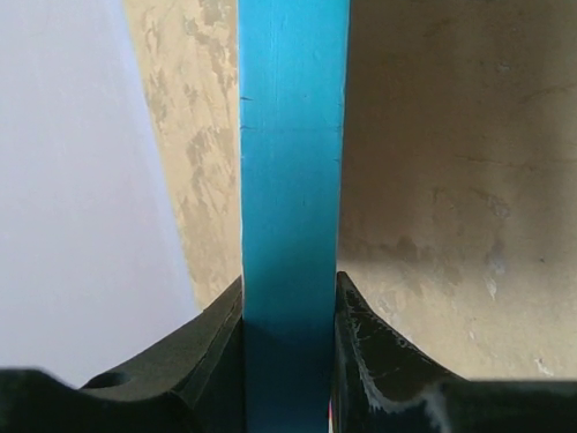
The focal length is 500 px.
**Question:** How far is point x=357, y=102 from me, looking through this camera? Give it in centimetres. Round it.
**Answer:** 38 cm

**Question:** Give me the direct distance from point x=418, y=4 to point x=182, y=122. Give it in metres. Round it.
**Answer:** 0.34 m

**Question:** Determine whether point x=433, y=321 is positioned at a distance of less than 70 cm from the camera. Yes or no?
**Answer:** yes

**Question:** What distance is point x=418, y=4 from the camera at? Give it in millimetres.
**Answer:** 317 mm

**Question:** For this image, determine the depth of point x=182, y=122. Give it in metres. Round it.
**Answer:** 0.59 m

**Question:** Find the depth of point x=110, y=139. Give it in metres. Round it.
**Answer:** 0.65 m

